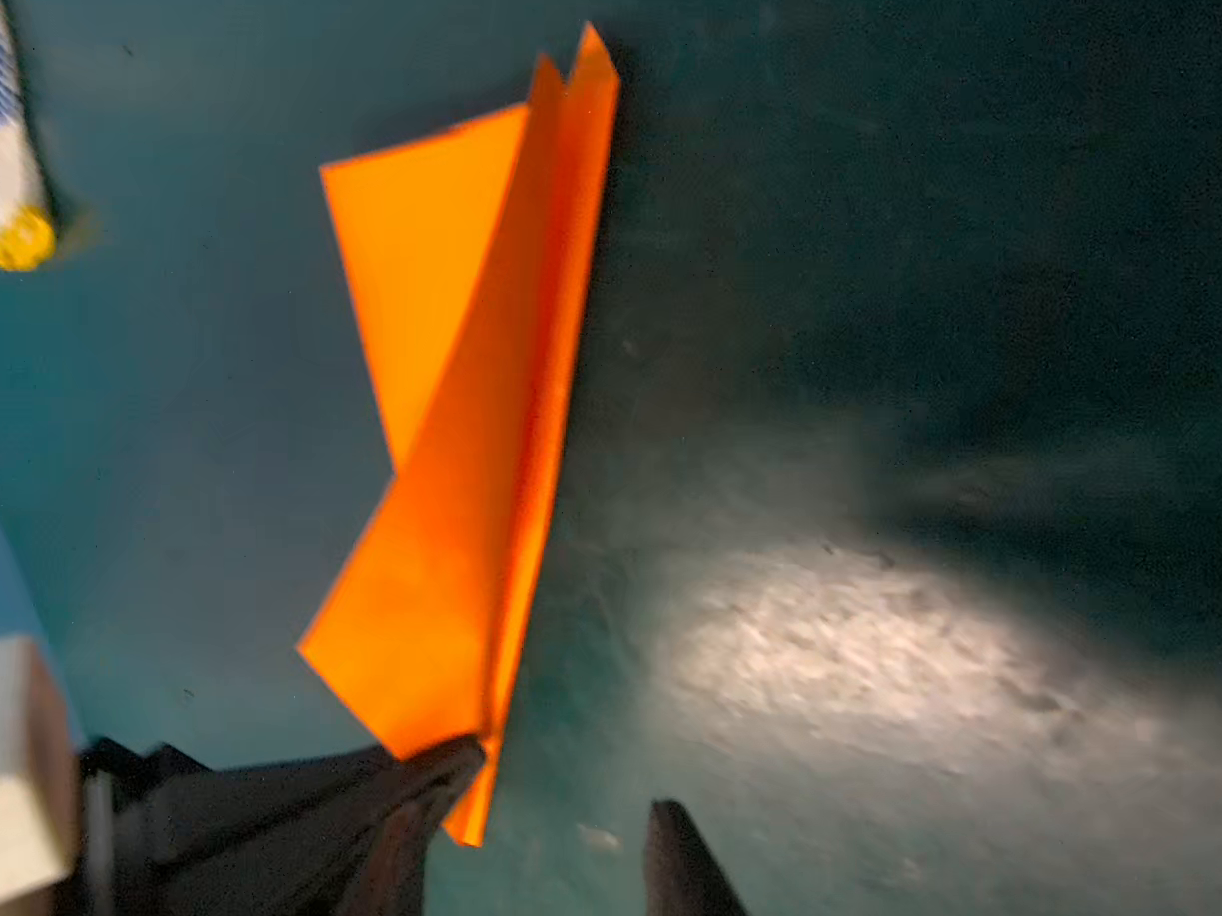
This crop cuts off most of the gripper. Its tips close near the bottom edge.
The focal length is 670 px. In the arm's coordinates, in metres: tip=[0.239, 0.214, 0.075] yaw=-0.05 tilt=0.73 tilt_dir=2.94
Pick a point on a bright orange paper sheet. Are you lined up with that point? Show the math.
Bright orange paper sheet: at (468, 211)
Going straight down, the gripper lands at: (710, 641)
Gap right in the picture ~ -0.064 m
Gap up in the picture ~ 0.078 m
Picture right, in the arm's axes = (cos(yaw), sin(yaw)) = (cos(-0.05), sin(-0.05)) = (0.999, -0.050)
Picture up, in the arm's axes = (-sin(yaw), cos(yaw)) = (0.050, 0.999)
Move = gap right * picture right + gap up * picture up = -0.064 * (0.999, -0.050) + 0.078 * (0.050, 0.999) = (-0.060, 0.081) m
New position = tip + move = (0.239, 0.214) + (-0.060, 0.081) = (0.179, 0.295) m
Length of the move = sqrt((-0.060)**2 + 0.081**2) = 0.101 m
Lined up (within 0.02 m)? 0.101 >= 0.02, so no
